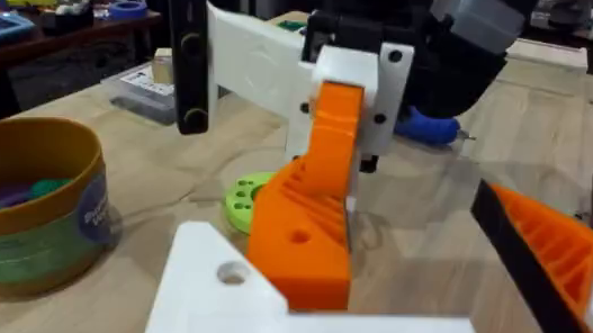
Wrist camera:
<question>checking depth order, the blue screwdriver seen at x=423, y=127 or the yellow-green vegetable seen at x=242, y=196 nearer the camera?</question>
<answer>the yellow-green vegetable</answer>
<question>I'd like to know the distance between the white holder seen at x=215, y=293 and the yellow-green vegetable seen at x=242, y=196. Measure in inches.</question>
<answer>13.3 in</answer>
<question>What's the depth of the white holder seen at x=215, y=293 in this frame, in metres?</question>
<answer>0.076 m</answer>
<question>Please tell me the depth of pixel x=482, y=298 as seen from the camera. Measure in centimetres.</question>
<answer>35.1 cm</answer>
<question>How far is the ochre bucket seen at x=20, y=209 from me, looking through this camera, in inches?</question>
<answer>10.7 in</answer>
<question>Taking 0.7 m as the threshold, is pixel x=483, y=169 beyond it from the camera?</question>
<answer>no</answer>
